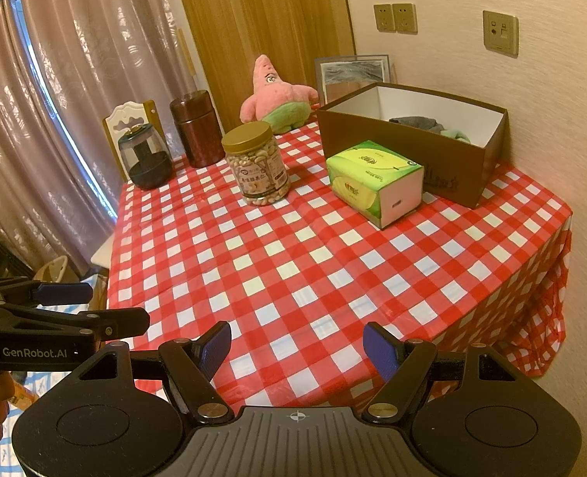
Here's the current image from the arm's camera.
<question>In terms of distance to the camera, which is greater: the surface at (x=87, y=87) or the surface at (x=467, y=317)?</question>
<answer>The surface at (x=87, y=87)</answer>
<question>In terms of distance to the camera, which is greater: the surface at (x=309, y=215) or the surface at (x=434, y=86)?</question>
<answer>The surface at (x=434, y=86)</answer>
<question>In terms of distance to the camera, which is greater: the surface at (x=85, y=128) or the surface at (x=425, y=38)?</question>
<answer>The surface at (x=85, y=128)</answer>
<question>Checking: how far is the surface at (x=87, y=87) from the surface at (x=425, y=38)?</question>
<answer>63 inches</answer>
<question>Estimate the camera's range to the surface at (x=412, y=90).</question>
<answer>23 inches</answer>
